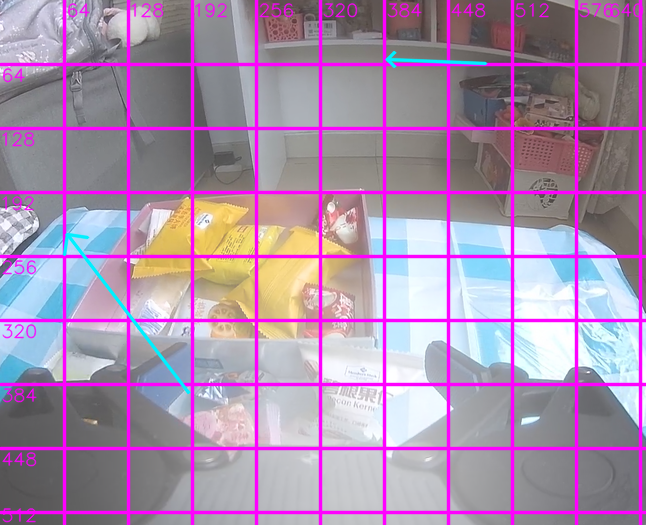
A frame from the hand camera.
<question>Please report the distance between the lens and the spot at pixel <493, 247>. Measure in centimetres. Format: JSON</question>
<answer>{"answer_cm": 36.7}</answer>
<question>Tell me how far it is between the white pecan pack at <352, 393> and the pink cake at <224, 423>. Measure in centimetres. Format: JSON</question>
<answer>{"answer_cm": 8.0}</answer>
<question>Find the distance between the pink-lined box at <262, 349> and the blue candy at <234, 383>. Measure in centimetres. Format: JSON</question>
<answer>{"answer_cm": 3.0}</answer>
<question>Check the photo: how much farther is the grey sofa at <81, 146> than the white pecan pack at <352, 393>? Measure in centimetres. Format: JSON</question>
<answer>{"answer_cm": 36.3}</answer>
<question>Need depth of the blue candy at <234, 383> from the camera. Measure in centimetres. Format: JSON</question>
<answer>{"answer_cm": 22.5}</answer>
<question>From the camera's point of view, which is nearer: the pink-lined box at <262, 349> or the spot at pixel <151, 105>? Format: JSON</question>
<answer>{"answer": "pink-lined box at <262, 349>"}</answer>
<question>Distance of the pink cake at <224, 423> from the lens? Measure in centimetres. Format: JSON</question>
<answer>{"answer_cm": 20.1}</answer>
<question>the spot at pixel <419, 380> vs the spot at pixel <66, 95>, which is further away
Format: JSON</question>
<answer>{"answer": "spot at pixel <66, 95>"}</answer>
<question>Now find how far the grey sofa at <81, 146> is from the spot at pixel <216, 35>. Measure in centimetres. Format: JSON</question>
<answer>{"answer_cm": 67.7}</answer>
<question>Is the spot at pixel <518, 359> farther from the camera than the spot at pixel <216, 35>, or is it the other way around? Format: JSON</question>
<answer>{"answer": "spot at pixel <216, 35>"}</answer>
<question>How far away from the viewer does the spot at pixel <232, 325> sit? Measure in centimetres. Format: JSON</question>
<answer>{"answer_cm": 28.3}</answer>
